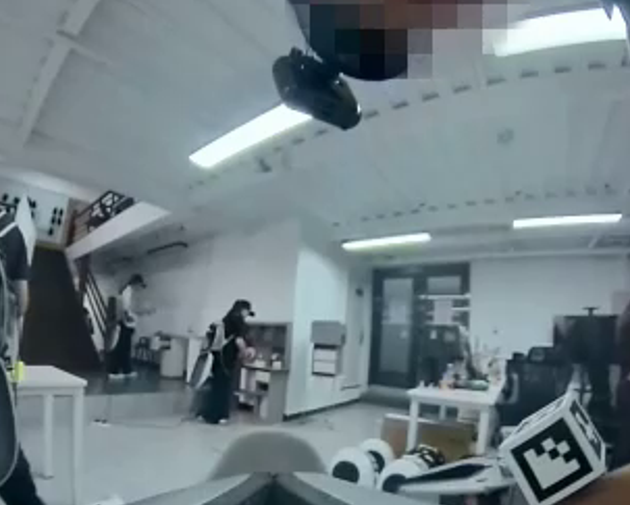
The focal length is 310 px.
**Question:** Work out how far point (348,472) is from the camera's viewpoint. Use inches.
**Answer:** 64.0 in

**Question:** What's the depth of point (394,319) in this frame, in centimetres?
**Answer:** 575.8 cm

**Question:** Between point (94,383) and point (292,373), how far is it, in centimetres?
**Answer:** 257.3 cm

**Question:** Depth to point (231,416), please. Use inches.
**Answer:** 136.2 in

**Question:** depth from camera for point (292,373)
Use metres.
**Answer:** 3.848 m

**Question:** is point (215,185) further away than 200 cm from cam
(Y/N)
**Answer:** Y

